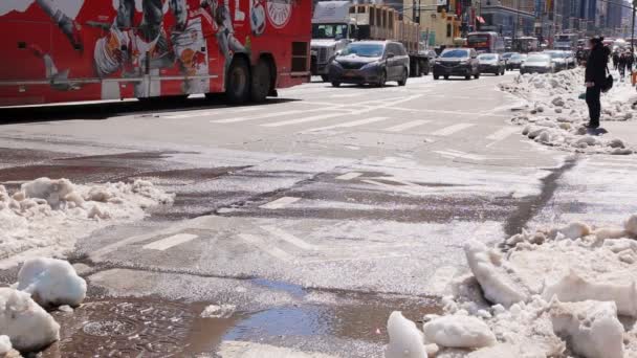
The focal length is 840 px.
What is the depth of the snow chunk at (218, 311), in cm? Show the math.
Edges: (201, 312), (235, 310)
Physical span ~ 18.5 cm
Apparent span = sqrt((235 - 201)**2 + (312 - 310)**2) = 34 px
Depth = focal length * physical span / apparent span = 840 * 18.5 / 34 = 457.1 cm
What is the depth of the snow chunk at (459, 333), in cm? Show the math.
Edges: (422, 330), (493, 332)
Physical span ~ 32.5 cm
Apparent span = sqrt((493 - 422)**2 + (332 - 330)**2) = 71 px
Depth = focal length * physical span / apparent span = 840 * 32.5 / 71 = 384.5 cm
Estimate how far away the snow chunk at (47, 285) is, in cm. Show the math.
Edges: (15, 284), (87, 284)
Physical span ~ 39.0 cm
Apparent span = 87 - 15 = 72 px
Depth = focal length * physical span / apparent span = 840 * 39.0 / 72 = 455.0 cm
